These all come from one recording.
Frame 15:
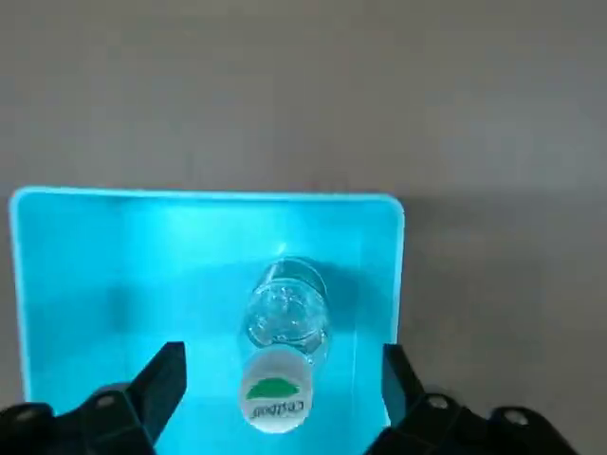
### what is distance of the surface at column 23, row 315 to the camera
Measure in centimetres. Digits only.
23.3

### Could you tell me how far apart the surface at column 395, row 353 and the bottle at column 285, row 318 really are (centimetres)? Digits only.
8.9

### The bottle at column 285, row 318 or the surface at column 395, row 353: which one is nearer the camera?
surface at column 395, row 353

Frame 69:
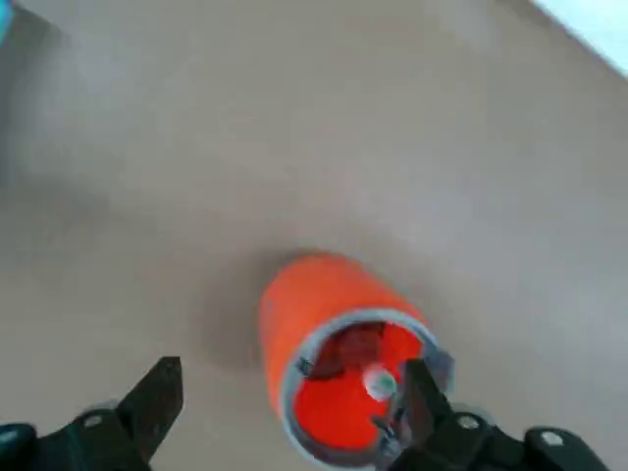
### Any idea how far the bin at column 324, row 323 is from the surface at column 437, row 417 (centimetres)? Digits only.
23.8

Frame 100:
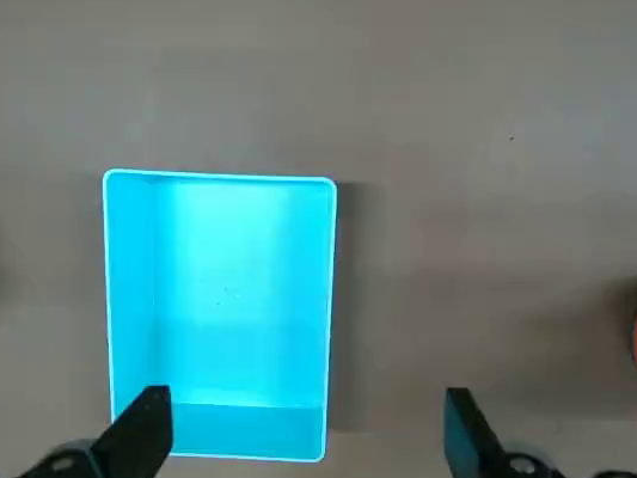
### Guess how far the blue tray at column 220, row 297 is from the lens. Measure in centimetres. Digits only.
59.8

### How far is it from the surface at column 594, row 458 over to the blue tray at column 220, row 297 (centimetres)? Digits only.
55.2

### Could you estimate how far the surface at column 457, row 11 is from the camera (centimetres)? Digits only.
53.4

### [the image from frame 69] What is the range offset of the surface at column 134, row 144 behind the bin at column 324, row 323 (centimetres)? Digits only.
12.6

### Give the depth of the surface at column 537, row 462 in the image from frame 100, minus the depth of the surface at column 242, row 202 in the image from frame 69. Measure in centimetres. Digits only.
-41.1

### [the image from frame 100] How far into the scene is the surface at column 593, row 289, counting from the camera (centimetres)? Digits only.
57.8

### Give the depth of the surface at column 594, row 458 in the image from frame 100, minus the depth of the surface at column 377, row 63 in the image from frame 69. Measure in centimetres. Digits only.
11.0

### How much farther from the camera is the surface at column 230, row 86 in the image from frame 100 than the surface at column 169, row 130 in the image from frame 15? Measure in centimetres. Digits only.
25.2

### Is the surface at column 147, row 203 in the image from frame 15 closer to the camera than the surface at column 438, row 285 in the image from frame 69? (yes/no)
yes

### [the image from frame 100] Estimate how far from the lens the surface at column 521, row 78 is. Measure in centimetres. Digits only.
54.2

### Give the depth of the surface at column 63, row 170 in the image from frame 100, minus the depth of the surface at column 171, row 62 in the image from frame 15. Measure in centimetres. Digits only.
28.2

